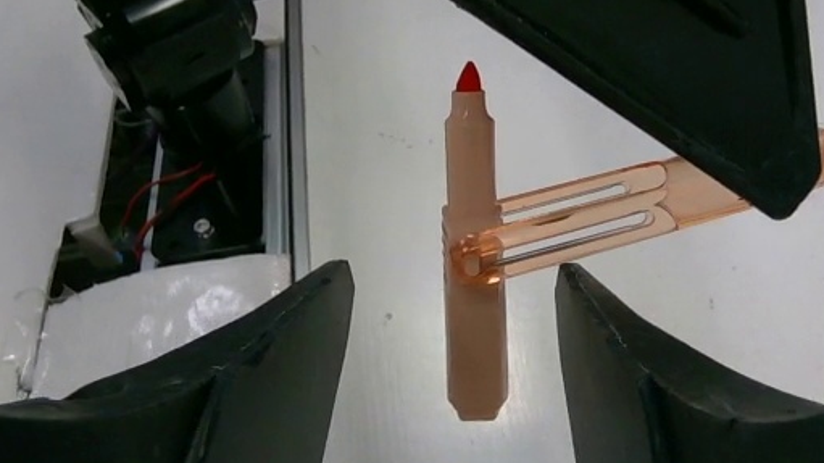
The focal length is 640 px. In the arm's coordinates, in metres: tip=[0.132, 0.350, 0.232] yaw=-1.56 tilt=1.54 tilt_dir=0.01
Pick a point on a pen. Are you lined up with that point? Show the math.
Pen: at (473, 305)
Where the gripper would land, going straight down: (450, 276)
Error right in the image ≈ 0.006 m
Error up in the image ≈ -0.011 m
Image right, in the arm's axes = (cos(yaw), sin(yaw)) = (cos(-1.56), sin(-1.56)) = (0.011, -1.000)
Image up, in the arm's axes = (-sin(yaw), cos(yaw)) = (1.000, 0.011)
Move = error right * image right + error up * image up = 0.006 * (0.011, -1.000) + (-0.011) * (1.000, 0.011) = (-0.011, -0.006) m
Goal = tip + move = (0.132, 0.350) + (-0.011, -0.006) = (0.121, 0.344) m
Length of the move = sqrt((-0.011)^2 + (-0.006)^2) = 0.013 m
Lined up (within 0.02 m)? 0.013 < 0.02, so yes
